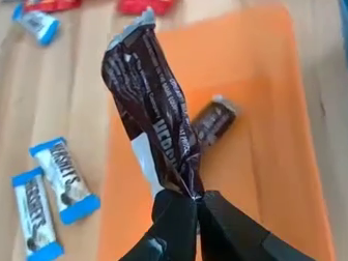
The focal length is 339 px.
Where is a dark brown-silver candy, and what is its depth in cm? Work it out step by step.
Position in the image: (156, 112)
Opposite edges: (122, 123), (185, 99)
Apparent size = sqrt((185 - 122)^2 + (123 - 99)^2) = 67 px
Actual size ≈ 2.1 cm
Depth = focal length * actual size / apparent size = 339 * 2.1 / 67 = 10.6 cm
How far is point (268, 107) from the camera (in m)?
0.264
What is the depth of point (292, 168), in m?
0.238
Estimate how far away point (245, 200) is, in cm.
24.2
